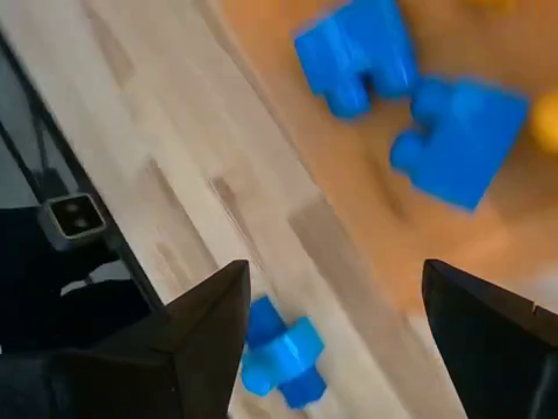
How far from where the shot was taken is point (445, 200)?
0.683 feet

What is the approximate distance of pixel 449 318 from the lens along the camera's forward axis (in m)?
0.086

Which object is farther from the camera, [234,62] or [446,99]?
[234,62]

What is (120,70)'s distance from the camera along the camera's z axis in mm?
359

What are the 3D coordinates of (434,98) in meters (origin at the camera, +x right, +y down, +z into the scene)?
(0.084, -0.060, 0.198)

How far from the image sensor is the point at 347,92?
220mm

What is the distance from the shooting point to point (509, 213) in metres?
0.217

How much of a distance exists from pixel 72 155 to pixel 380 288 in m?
0.346

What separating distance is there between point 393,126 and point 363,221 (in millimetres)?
69

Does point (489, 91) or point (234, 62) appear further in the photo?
point (234, 62)

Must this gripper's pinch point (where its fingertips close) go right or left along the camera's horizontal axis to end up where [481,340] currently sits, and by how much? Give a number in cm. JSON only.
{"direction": "right", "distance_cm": 2.3}

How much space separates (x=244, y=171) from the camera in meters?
0.311

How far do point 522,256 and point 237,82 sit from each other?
23.4 centimetres

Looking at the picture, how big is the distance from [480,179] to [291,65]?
5.98 inches

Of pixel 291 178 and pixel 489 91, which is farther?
pixel 291 178

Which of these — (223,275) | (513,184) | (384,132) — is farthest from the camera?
(384,132)

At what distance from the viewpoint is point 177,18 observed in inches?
12.38

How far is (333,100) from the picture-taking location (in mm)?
228

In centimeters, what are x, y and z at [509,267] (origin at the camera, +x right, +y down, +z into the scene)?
(14.3, 3.6, 22.4)

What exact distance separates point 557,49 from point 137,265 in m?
0.390

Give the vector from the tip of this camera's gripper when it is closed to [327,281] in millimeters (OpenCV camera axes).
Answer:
(20, 37, 185)

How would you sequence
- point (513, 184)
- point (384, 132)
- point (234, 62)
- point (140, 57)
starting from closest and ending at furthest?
point (513, 184)
point (384, 132)
point (234, 62)
point (140, 57)

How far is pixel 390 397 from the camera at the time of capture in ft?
0.941

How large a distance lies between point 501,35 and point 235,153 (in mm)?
200

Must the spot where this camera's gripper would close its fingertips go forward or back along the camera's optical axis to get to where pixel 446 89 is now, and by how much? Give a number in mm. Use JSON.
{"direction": "forward", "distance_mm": 86}

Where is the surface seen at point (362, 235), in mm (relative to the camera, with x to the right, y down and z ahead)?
(61, 19, 270)

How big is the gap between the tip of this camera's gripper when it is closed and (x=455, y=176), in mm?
126
